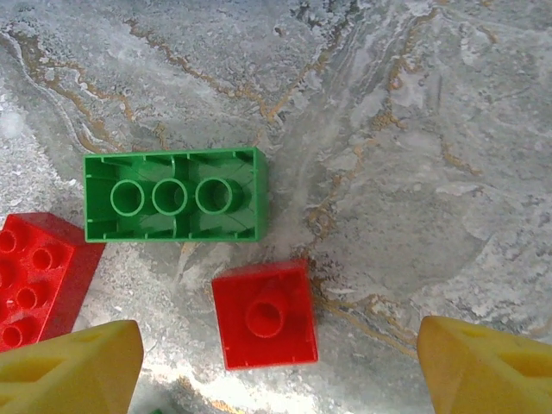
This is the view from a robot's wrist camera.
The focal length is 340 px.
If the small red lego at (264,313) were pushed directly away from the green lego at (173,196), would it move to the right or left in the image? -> right
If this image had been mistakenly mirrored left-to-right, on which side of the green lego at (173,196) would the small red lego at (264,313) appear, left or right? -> left
